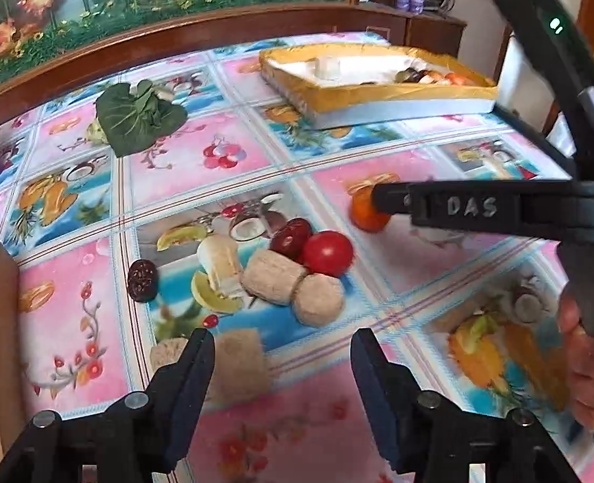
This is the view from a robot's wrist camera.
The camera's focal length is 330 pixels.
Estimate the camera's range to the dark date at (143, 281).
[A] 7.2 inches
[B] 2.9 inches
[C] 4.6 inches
A
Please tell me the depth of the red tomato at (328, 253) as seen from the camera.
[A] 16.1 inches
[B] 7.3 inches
B
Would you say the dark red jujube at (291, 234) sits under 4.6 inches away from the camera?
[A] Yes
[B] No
B
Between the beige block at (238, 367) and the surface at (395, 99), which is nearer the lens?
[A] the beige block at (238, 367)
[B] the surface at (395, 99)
A
